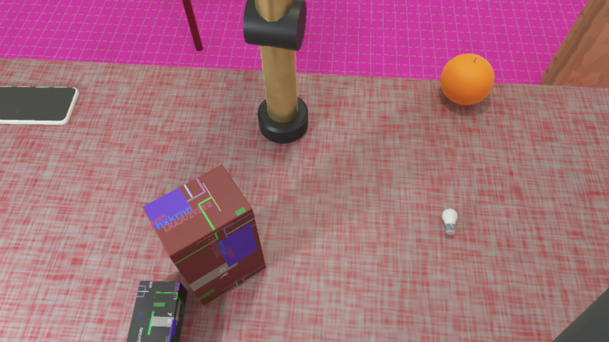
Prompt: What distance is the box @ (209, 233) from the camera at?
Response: 44.2 cm.

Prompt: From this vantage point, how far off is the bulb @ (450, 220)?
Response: 61.4 cm.

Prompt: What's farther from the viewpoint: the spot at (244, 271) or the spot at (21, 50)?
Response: The spot at (21, 50).

